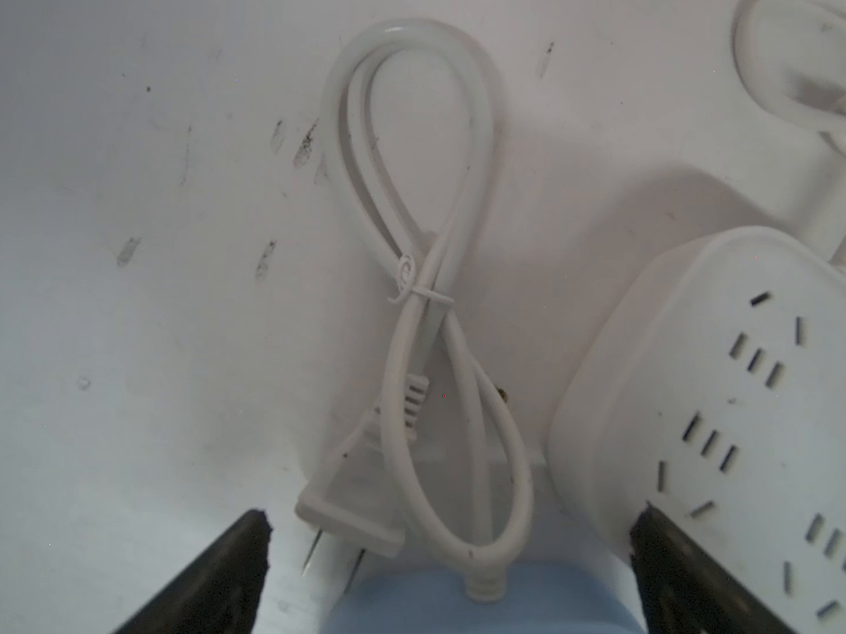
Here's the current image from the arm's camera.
Input: which way does the white square socket at x=767, y=415 need to move to get to the pale blue cube socket at x=436, y=616? left or right?
Output: left
Input: Take the pale blue cube socket at x=436, y=616 as the reference point: in the frame, is the white square socket at x=767, y=415 up or down from it?
Output: up
